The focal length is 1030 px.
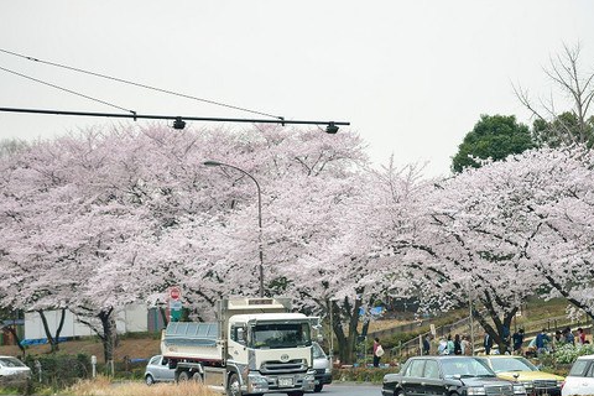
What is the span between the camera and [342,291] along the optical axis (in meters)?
44.6

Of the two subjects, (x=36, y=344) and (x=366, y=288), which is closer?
(x=366, y=288)

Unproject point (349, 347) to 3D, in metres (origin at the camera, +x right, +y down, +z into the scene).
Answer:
(2.60, 7.39, 50.69)

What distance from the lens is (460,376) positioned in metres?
23.9

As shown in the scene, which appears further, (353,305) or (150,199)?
(150,199)

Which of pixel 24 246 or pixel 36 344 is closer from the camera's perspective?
pixel 24 246

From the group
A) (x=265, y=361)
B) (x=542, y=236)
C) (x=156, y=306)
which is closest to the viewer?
(x=265, y=361)

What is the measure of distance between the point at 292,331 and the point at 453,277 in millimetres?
9676

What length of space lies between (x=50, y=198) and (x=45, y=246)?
4.00 meters

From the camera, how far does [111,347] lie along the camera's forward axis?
60.2 m

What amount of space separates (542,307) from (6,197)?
114 feet

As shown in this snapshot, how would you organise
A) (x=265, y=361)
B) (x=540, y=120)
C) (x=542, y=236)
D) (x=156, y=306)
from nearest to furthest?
1. (x=265, y=361)
2. (x=542, y=236)
3. (x=156, y=306)
4. (x=540, y=120)

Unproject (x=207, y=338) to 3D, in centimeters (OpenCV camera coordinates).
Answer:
(-334, 524, 3856)

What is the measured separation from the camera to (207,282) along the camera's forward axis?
5389 cm

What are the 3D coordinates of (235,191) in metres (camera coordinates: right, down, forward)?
(-3.50, -0.38, 59.46)

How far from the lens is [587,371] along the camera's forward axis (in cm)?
2157

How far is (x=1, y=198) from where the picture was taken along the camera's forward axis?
63109 millimetres

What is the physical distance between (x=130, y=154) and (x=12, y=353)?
75.1 ft

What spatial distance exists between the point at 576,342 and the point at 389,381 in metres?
16.2

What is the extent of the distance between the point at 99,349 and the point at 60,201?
1437 centimetres

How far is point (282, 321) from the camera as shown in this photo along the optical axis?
106ft

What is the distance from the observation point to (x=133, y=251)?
5432 cm

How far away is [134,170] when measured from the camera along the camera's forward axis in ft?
203
